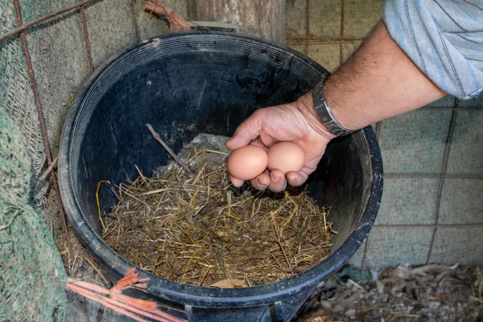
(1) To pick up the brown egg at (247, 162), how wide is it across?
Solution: 4.4 cm wide.
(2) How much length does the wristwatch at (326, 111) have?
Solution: It measures roughly 6.8 cm.
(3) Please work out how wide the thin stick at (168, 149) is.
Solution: I'd put it at 0.6 cm.
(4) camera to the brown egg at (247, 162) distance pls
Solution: 87.2 cm from the camera.
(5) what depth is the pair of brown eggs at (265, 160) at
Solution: The pair of brown eggs at (265, 160) sits about 88.0 cm away.
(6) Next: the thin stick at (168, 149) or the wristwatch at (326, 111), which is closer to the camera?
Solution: The wristwatch is closer to the camera.
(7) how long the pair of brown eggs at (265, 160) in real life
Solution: About 10.5 cm, I think.
